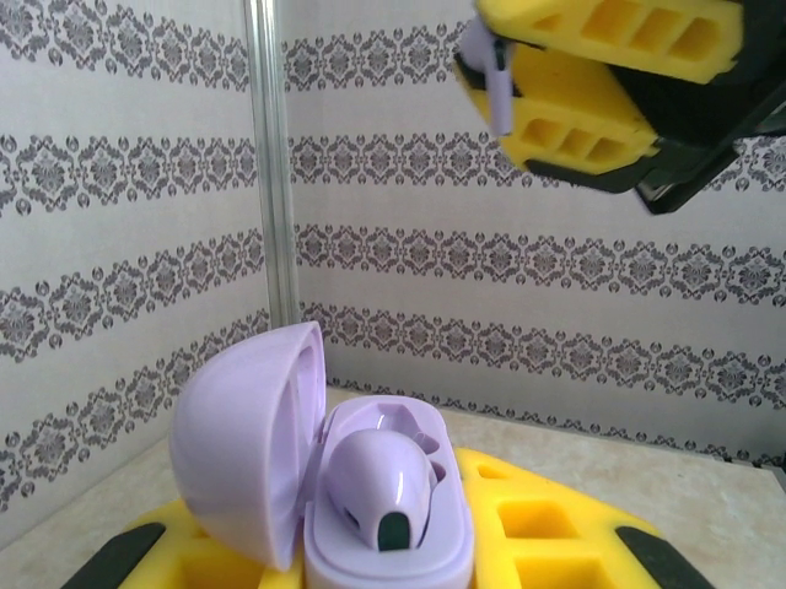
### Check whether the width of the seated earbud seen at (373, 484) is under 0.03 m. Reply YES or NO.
YES

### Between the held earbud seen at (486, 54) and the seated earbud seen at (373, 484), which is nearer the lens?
The seated earbud

